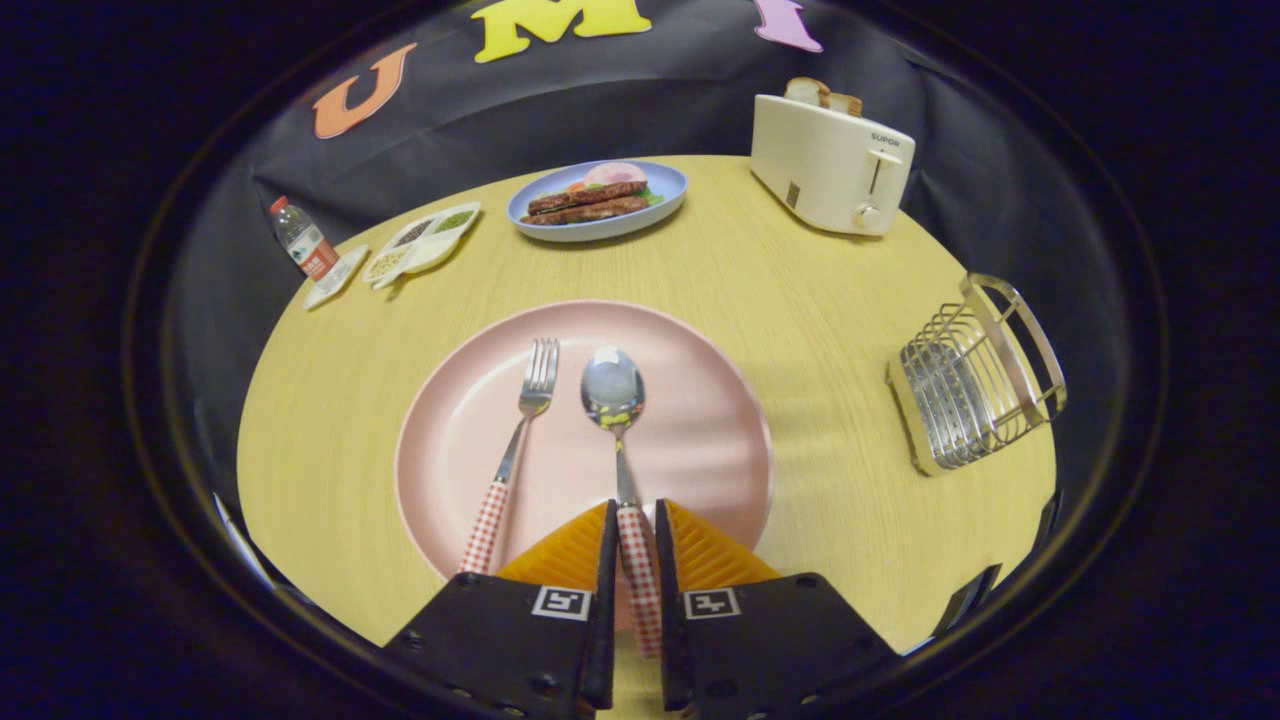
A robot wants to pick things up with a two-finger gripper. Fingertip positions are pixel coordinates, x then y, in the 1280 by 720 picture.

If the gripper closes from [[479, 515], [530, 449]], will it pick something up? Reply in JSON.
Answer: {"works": false, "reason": "finger_hits_object"}

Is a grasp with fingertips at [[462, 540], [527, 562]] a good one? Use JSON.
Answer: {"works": true}

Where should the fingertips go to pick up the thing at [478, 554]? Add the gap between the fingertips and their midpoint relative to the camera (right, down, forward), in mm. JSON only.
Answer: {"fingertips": [[477, 492], [527, 501]], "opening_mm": 33, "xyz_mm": [-79, 80, 147]}

